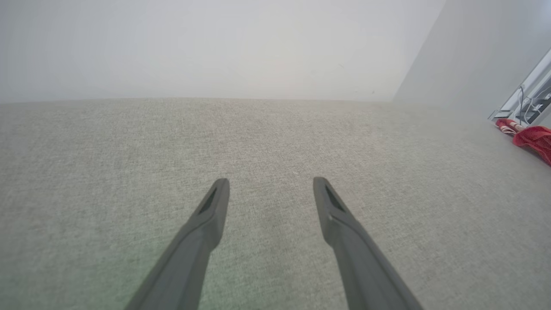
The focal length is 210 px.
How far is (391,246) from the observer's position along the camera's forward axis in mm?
144

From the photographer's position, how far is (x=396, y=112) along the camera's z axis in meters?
0.33

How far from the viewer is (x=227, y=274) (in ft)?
0.39

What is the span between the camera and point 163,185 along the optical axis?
0.16 m

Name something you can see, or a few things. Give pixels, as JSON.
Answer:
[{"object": "garment", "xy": [533, 137]}]

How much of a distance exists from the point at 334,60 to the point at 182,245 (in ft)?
1.69

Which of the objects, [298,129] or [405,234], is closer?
[405,234]

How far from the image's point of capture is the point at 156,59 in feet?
1.21

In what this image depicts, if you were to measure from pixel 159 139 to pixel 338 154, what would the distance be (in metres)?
0.18

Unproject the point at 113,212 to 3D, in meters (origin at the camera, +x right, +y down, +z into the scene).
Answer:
(-0.106, 0.043, 0.138)

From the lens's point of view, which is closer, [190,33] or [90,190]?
[90,190]

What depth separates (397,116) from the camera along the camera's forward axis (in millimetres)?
320

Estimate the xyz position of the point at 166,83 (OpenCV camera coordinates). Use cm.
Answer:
(-20.0, -12.4, 39.8)

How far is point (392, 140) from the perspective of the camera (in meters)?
0.26

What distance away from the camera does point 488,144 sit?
29.8 cm

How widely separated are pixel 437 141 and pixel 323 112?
154mm

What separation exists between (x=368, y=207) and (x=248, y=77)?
14.63 inches

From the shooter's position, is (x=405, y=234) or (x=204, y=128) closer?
(x=405, y=234)
